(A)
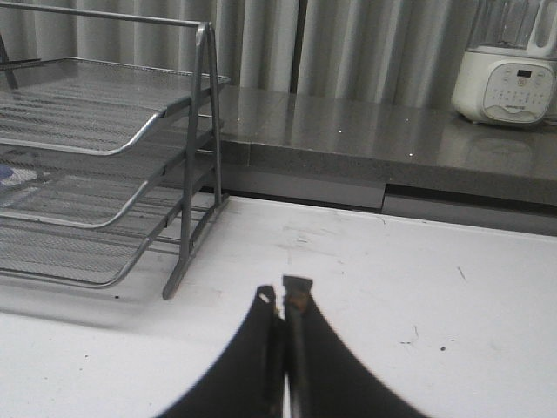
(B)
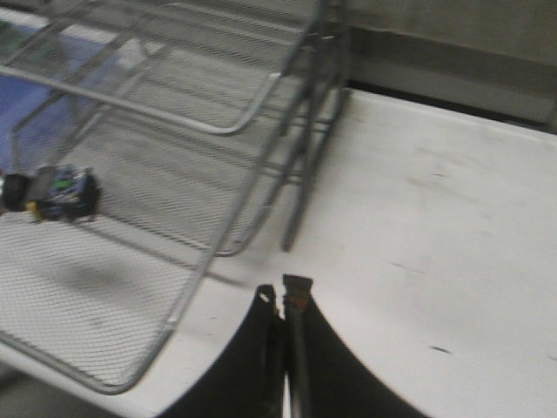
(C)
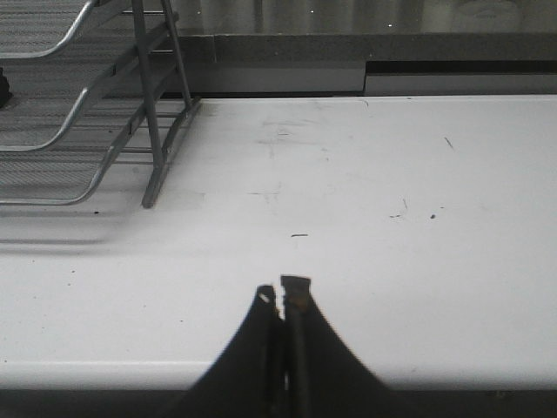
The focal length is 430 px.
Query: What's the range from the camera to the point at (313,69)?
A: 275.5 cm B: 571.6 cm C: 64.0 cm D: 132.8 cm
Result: C: 64.0 cm
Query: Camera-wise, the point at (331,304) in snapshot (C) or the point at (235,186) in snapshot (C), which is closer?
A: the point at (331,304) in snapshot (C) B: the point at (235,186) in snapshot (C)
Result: A: the point at (331,304) in snapshot (C)
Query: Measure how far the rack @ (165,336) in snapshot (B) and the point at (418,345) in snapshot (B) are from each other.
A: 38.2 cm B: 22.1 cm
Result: B: 22.1 cm
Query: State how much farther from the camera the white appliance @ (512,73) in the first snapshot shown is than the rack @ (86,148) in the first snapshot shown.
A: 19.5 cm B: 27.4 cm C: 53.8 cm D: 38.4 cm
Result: C: 53.8 cm
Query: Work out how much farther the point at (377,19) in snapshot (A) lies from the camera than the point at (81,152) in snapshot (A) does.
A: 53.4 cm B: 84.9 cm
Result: B: 84.9 cm
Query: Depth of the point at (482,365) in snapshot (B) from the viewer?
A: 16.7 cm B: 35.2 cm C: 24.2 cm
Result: B: 35.2 cm
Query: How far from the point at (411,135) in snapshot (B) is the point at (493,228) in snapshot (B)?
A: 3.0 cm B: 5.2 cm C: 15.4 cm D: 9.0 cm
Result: C: 15.4 cm
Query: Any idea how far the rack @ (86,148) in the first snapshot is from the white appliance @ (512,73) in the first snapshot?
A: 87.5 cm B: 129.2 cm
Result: A: 87.5 cm
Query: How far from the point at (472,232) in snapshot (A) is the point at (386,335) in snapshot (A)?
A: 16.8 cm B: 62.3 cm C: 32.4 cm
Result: C: 32.4 cm
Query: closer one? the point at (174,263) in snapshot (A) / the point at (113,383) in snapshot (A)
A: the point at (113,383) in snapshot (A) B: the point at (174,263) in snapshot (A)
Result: A: the point at (113,383) in snapshot (A)
